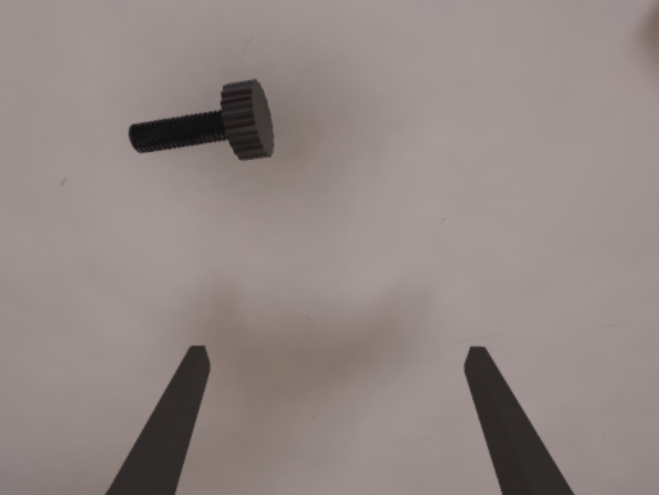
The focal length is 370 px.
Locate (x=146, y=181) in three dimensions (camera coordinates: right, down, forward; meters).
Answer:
(-0.073, -0.026, 0.148)

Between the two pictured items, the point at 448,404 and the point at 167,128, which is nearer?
the point at 167,128

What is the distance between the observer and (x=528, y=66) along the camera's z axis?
120mm

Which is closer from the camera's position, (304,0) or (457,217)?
(304,0)

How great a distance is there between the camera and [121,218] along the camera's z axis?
0.520 feet

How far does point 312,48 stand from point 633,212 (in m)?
0.14

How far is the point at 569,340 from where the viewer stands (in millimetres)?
201

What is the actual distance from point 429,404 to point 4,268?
0.25 m

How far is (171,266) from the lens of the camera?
0.17m

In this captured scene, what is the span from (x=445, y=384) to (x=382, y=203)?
137 mm

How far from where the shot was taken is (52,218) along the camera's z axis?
0.16 m

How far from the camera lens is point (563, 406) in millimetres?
240

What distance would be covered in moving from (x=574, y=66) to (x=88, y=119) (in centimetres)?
16.7

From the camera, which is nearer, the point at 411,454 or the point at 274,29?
the point at 274,29

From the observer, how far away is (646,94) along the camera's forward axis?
0.410ft

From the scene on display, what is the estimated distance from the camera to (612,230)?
6.21 inches

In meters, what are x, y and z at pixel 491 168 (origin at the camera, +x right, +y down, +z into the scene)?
(0.062, -0.030, 0.142)
